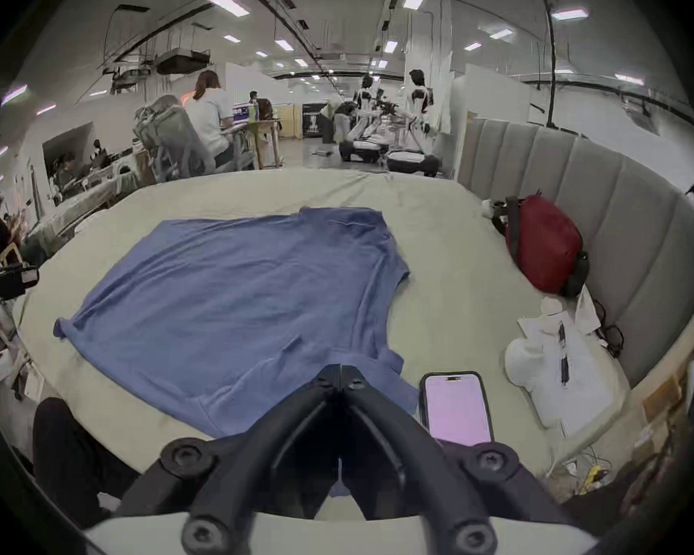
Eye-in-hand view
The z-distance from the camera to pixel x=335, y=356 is 25 cm.
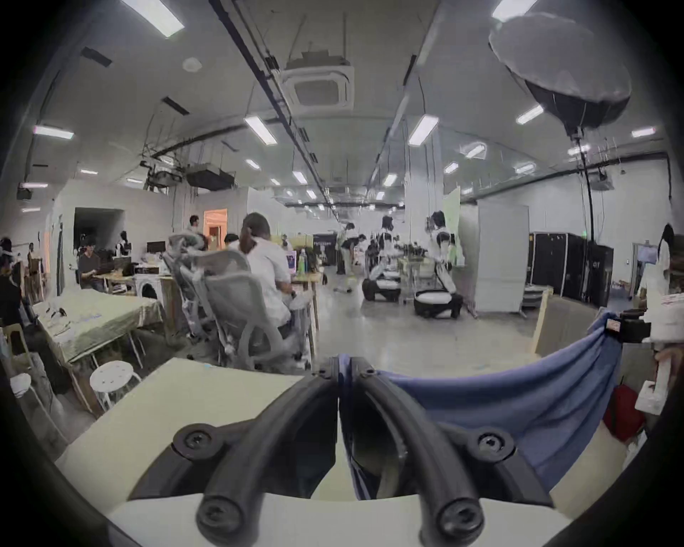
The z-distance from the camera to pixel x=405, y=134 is 518 cm.
